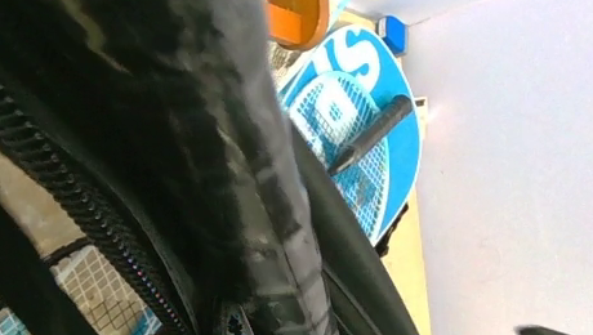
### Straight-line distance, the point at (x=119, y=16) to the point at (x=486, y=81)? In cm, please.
80.0 cm

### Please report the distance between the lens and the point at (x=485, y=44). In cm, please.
81.1 cm

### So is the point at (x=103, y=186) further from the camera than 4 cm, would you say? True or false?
true

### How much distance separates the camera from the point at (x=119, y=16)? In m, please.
0.063 m

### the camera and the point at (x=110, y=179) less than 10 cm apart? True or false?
true

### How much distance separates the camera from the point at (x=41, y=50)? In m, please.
0.069 m

